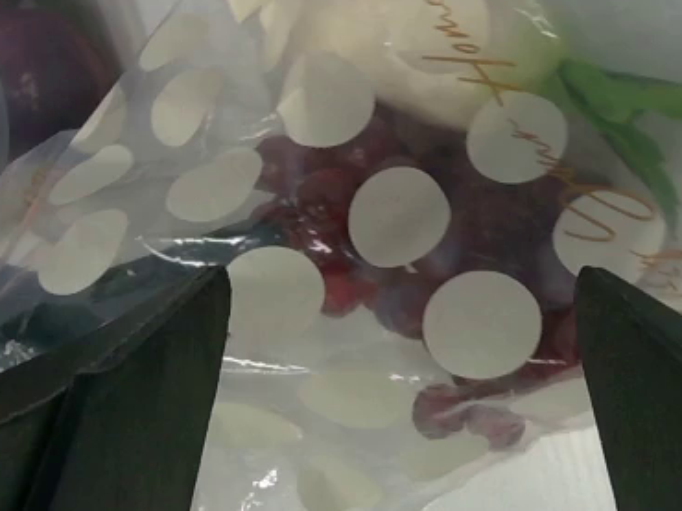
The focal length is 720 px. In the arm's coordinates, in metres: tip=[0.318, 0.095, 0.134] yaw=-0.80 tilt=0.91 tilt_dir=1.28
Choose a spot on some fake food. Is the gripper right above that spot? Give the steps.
Fake food: pixel (493, 229)
Going straight down, the gripper lands at: (492, 248)
Error right in the picture ≈ -0.001 m
Error up in the picture ≈ 0.004 m
Picture right, in the arm's axes = (cos(yaw), sin(yaw)) = (cos(-0.80), sin(-0.80)) = (0.697, -0.717)
Picture up, in the arm's axes = (-sin(yaw), cos(yaw)) = (0.717, 0.697)
Move = error right × picture right + error up × picture up = -0.001 × (0.697, -0.717) + 0.004 × (0.717, 0.697) = (0.002, 0.004) m
Goal = tip + move = (0.318, 0.095) + (0.002, 0.004) = (0.320, 0.099) m
Distance to move = √(0.002² + 0.004²) = 0.004 m
Lined up (within 0.02 m)? 0.004 < 0.02, so yes
